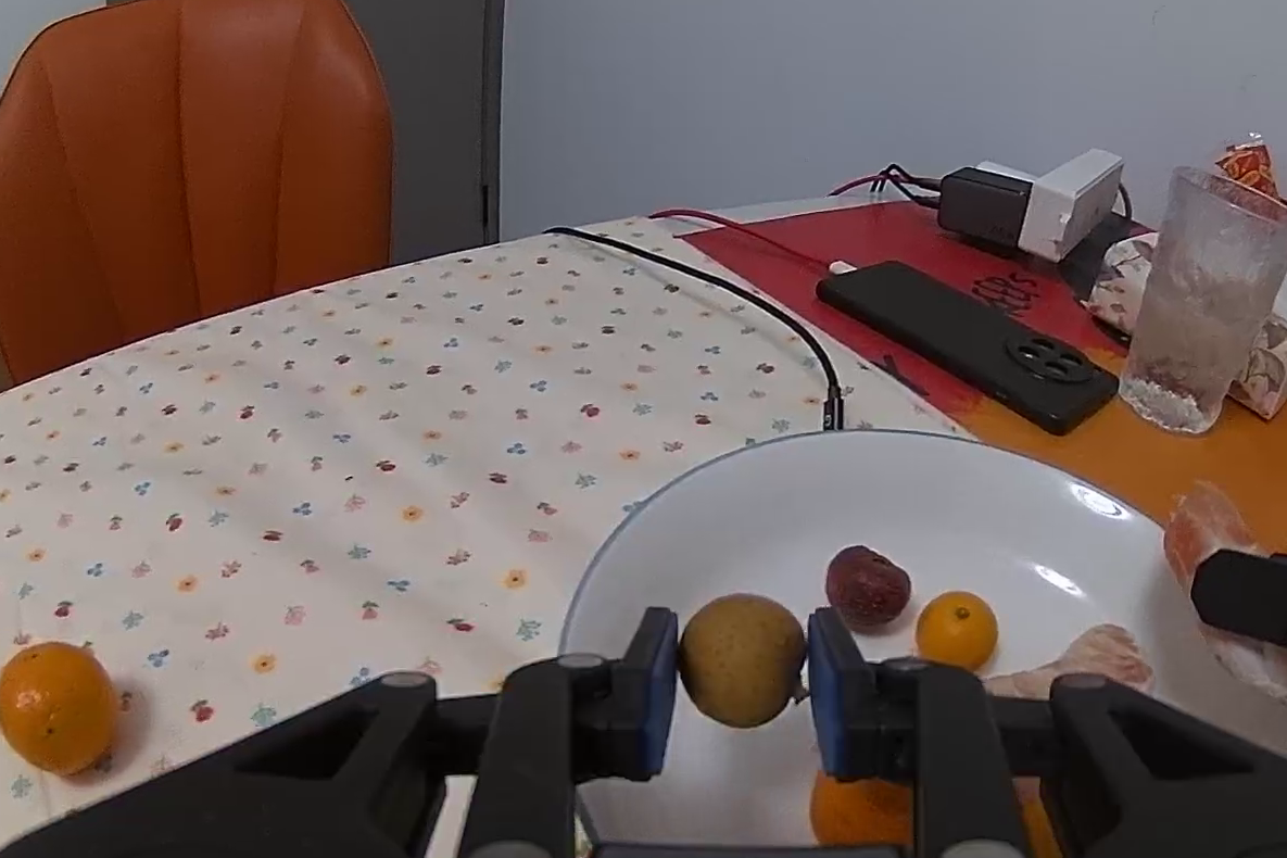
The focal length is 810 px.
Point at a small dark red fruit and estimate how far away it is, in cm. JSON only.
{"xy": [868, 590], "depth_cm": 23.5}
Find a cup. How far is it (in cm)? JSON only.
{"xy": [1231, 241], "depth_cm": 32.3}
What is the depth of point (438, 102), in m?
1.658
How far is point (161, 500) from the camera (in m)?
0.250
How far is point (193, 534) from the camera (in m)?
0.241
